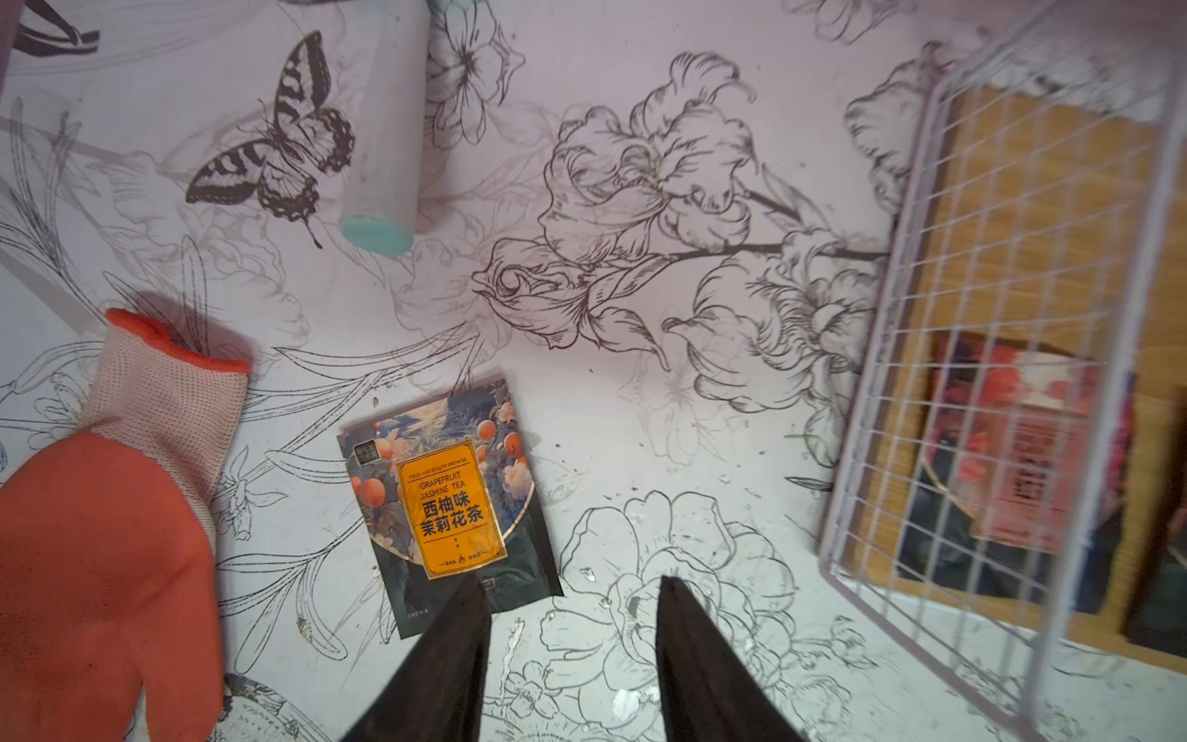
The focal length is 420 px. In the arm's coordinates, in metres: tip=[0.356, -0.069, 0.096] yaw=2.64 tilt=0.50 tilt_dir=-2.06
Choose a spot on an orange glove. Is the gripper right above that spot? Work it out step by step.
Orange glove: at (96, 546)
Going straight down, the gripper lands at: (577, 492)
Error right in the picture ~ -0.210 m
Error up in the picture ~ -0.021 m
Picture right, in the arm's axes = (cos(yaw), sin(yaw)) = (cos(2.64), sin(2.64)) = (-0.877, 0.481)
Picture up, in the arm's axes = (-sin(yaw), cos(yaw)) = (-0.481, -0.877)
Move = error right * picture right + error up * picture up = -0.210 * (-0.877, 0.481) + (-0.021) * (-0.481, -0.877) = (0.194, -0.083) m
Goal = tip + move = (0.356, -0.069) + (0.194, -0.083) = (0.550, -0.152) m
Length of the move = sqrt(0.194**2 + (-0.083)**2) = 0.211 m
Lined up (within 0.02 m)? 0.211 >= 0.02, so no
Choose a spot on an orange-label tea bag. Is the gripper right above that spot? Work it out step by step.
Orange-label tea bag: at (450, 506)
Going straight down, the gripper lands at: (577, 492)
Error right in the picture ~ -0.055 m
Error up in the picture ~ -0.004 m
Picture right, in the arm's axes = (cos(yaw), sin(yaw)) = (cos(2.64), sin(2.64)) = (-0.877, 0.481)
Picture up, in the arm's axes = (-sin(yaw), cos(yaw)) = (-0.481, -0.877)
Move = error right * picture right + error up * picture up = -0.055 * (-0.877, 0.481) + (-0.004) * (-0.481, -0.877) = (0.050, -0.023) m
Goal = tip + move = (0.356, -0.069) + (0.050, -0.023) = (0.406, -0.092) m
Length of the move = sqrt(0.050**2 + (-0.023)**2) = 0.055 m
Lined up (within 0.02 m)? 0.055 >= 0.02, so no
